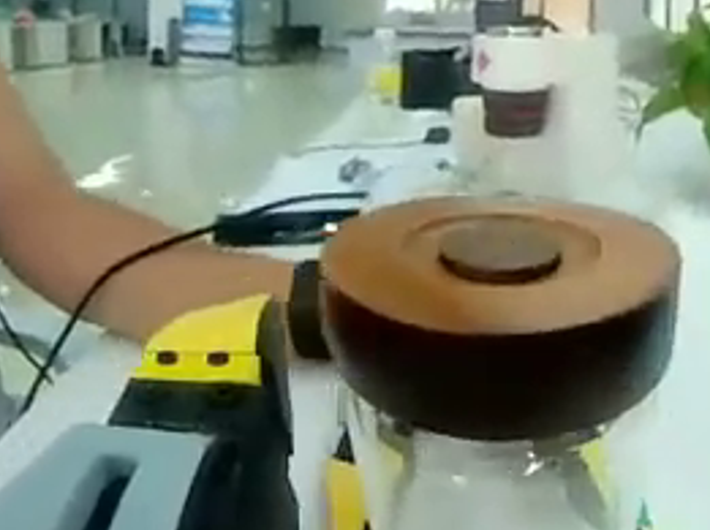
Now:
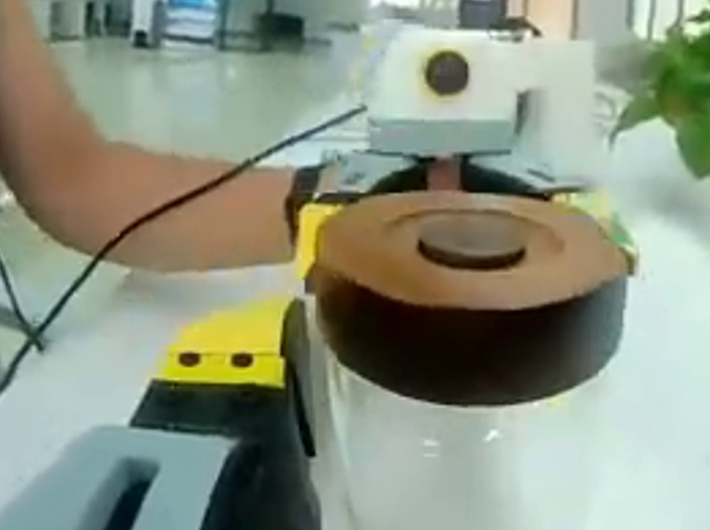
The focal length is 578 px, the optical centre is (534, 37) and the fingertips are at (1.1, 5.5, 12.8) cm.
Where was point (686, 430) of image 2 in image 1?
[707, 424]
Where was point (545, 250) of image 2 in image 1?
[581, 257]
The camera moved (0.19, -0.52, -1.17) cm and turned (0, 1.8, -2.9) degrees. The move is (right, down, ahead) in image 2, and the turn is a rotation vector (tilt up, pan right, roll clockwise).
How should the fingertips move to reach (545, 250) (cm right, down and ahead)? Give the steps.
Same point in image 1: (581, 257)
Lens distortion: too large to triangulate
Depth by eye ≈ 12.0 cm
Right of the camera ≈ 0.2 cm
Down from the camera ≈ 4.6 cm
Offset = (right, down, depth) - fingertips = (0.2, 4.6, 12.0) - (1.1, 5.5, 12.8) = (-0.9, -0.9, -0.8) cm
Would the fingertips close on that exact spot? yes
